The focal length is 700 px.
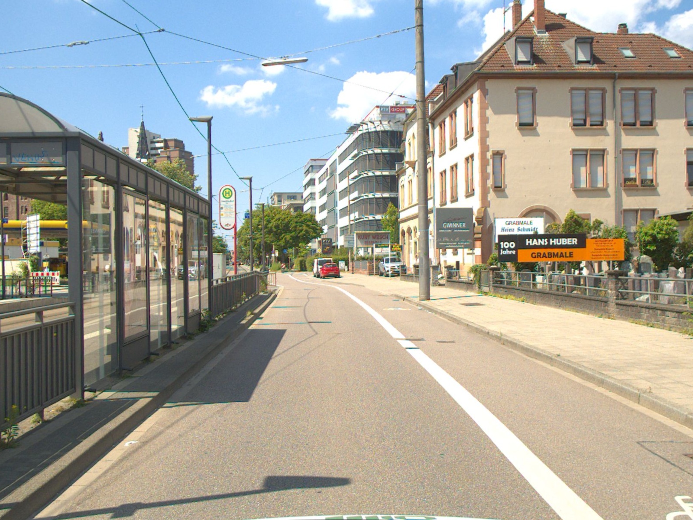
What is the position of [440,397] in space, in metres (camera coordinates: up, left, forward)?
(-1.49, -1.07, 7.99)

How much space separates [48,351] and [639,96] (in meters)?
40.6

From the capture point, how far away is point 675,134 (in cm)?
4059

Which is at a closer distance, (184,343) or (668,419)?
(668,419)

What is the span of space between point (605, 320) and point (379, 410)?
389 inches

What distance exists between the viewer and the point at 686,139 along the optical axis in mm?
40635

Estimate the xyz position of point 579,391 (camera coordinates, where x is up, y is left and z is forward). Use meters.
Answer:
(-1.49, -2.76, 8.30)

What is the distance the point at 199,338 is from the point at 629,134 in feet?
113

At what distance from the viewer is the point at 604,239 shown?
2659cm

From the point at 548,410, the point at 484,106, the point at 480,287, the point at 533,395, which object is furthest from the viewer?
the point at 484,106

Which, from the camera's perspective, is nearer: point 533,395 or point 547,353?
point 533,395

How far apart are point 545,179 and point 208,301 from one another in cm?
2901

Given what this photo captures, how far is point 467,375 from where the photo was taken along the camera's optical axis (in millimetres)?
9587

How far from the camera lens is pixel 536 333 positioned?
44.9 feet

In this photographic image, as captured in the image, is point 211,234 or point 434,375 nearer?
point 434,375

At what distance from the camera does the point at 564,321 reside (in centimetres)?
1568

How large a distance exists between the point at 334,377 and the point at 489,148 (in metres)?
32.3

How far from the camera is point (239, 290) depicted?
2173 cm

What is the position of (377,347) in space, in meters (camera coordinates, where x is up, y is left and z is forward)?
(-1.50, -0.56, 12.65)

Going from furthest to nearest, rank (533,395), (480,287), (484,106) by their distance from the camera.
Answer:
(484,106) → (480,287) → (533,395)

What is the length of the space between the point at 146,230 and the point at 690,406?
6936 mm

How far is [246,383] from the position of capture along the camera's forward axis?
8.85 metres

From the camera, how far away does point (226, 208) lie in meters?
22.9
